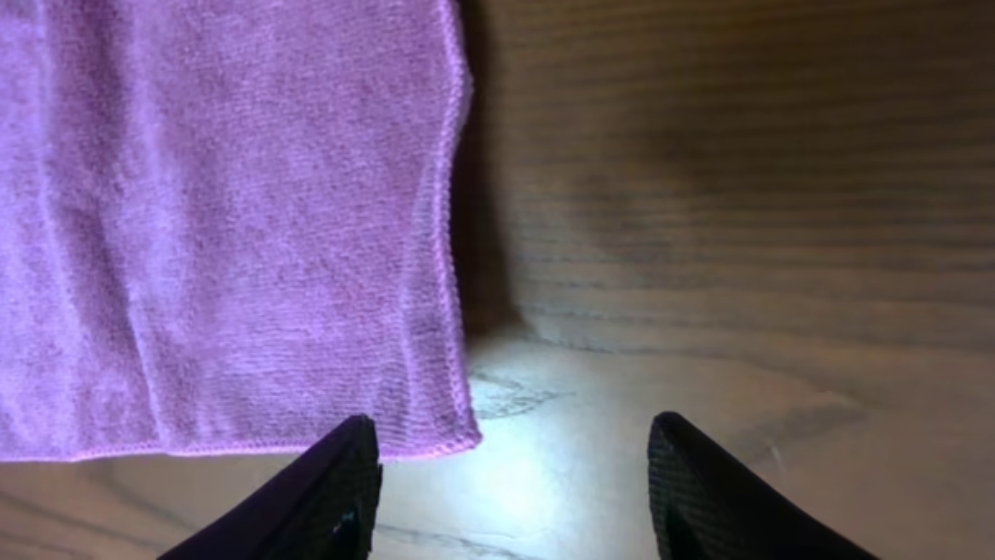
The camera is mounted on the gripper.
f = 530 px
How far off is the purple cloth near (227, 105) from the hand's fingertips? No need to be exact. -> Approximately 14cm.
